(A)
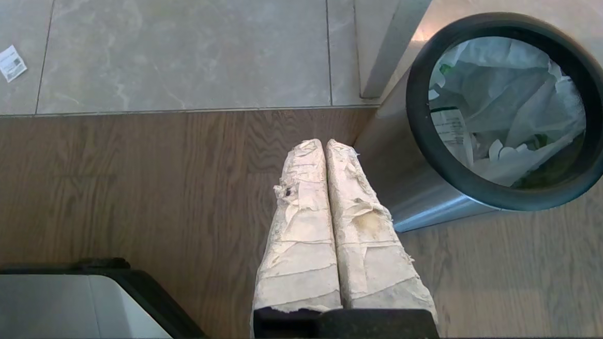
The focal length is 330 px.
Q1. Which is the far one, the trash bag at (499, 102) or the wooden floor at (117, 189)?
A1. the wooden floor

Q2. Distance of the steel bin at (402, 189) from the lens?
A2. about 0.428 meters

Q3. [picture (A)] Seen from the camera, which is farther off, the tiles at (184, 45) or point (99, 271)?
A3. the tiles at (184, 45)

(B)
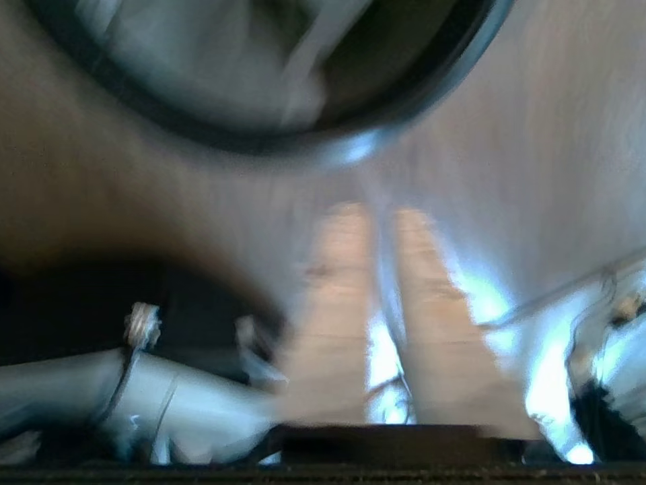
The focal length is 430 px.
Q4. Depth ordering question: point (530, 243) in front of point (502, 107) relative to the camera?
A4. no

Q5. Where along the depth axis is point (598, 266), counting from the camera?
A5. about 1.054 meters

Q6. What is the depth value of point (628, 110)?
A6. about 0.746 meters

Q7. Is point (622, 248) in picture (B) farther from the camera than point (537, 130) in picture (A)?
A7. yes

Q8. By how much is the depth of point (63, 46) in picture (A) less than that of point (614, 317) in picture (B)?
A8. 0.546 meters

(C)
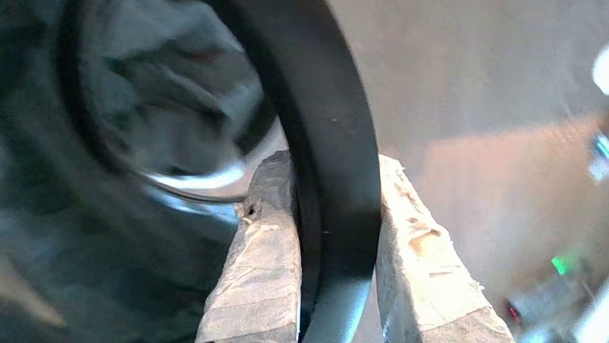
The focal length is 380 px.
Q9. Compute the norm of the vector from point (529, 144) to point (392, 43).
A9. about 0.571 meters

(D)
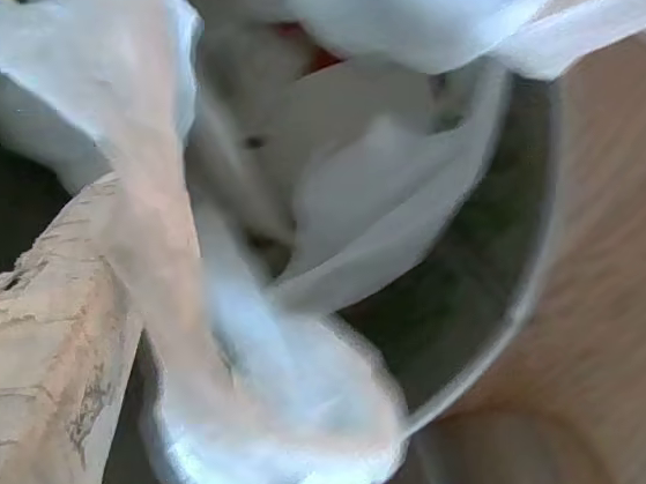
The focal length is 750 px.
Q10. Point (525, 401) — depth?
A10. about 0.588 meters

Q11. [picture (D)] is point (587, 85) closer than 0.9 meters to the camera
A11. yes

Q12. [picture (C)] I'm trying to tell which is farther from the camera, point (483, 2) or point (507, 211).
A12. point (507, 211)

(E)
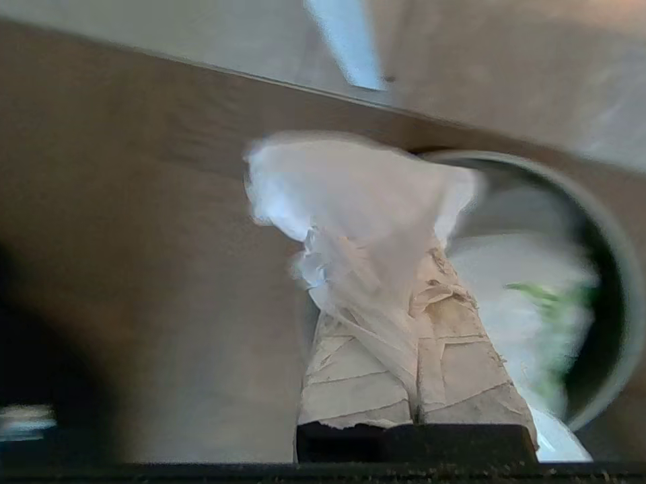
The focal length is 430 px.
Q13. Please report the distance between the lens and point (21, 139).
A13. about 0.639 meters

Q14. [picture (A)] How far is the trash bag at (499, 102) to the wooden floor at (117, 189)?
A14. about 0.669 meters

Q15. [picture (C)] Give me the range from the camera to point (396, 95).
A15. about 0.903 meters

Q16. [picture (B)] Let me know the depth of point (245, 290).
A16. about 0.779 meters

